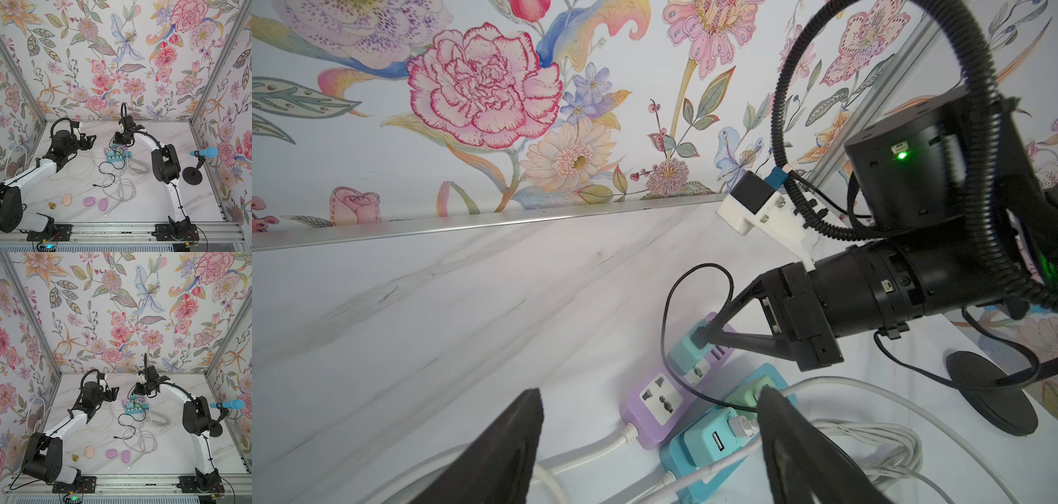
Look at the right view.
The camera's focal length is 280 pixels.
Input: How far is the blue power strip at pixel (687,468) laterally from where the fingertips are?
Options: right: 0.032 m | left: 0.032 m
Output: right: 0.032 m
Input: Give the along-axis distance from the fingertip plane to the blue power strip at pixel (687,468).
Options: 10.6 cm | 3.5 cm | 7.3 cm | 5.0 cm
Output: 7.3 cm
